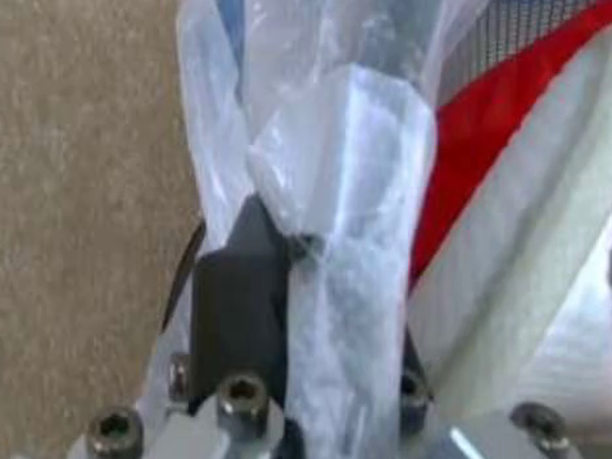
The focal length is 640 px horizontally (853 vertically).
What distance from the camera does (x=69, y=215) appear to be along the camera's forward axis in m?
0.41

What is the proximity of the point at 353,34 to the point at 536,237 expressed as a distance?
53 mm

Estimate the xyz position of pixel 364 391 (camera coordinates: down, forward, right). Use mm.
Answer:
(20, 107, 9)

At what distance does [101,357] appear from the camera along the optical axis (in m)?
0.40

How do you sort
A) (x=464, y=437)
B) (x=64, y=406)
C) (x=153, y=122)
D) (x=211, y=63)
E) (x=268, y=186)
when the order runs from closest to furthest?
(x=464, y=437), (x=268, y=186), (x=211, y=63), (x=64, y=406), (x=153, y=122)

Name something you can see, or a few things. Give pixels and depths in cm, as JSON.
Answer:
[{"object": "slipper", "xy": [542, 202], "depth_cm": 14.5}]

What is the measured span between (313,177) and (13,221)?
33.8 centimetres

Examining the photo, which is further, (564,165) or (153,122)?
(153,122)

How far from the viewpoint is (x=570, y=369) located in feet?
0.47

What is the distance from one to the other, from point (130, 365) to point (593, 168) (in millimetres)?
326

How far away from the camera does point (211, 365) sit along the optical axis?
0.373 feet

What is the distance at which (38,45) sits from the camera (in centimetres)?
42.6

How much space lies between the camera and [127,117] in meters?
0.44

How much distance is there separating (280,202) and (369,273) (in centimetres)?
2.8

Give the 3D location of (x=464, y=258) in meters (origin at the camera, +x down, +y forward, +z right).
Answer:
(0.005, 0.151, 0.035)

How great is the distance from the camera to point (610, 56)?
149 millimetres

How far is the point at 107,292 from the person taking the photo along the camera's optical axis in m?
0.41

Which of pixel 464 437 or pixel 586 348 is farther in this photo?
pixel 586 348
